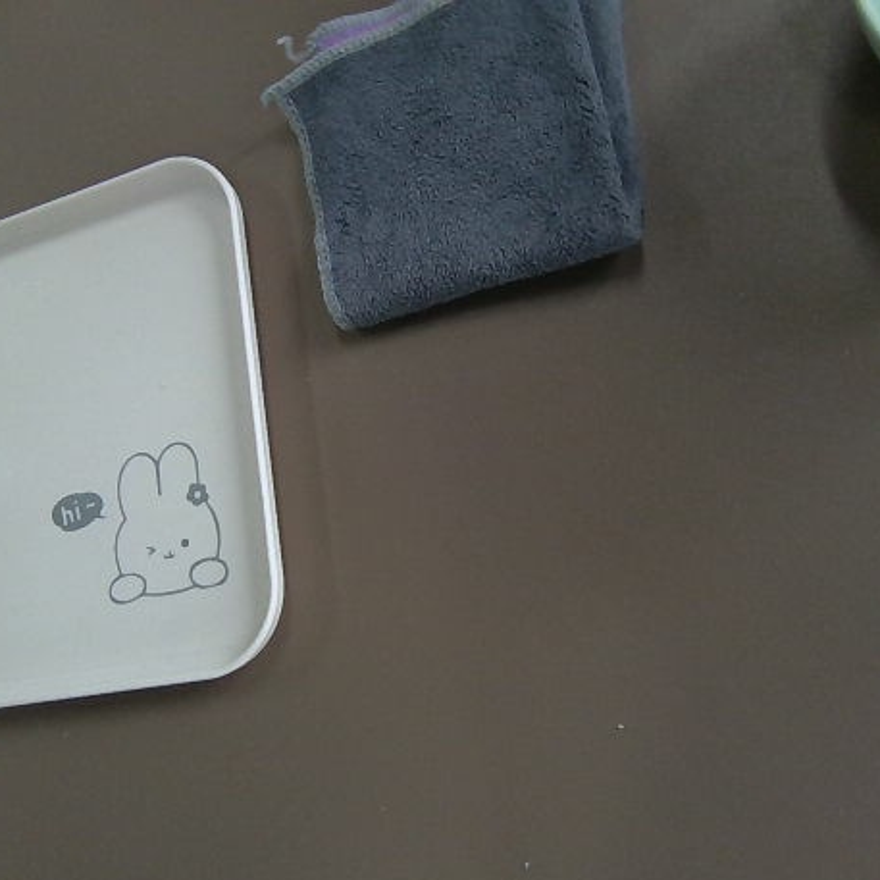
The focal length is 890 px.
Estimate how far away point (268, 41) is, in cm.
39.2
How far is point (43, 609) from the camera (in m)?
0.396
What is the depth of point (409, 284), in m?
0.339
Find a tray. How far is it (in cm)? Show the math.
Location: (51, 509)
Opposite edges: (4, 220), (58, 698)
Span in the image = √((58 - 4)² + (698 - 220)²) = 481 px
Real span ≈ 22.5 cm
Distance = focal length × real span / span in the image = 890 × 22.5 / 481 = 41.6 cm
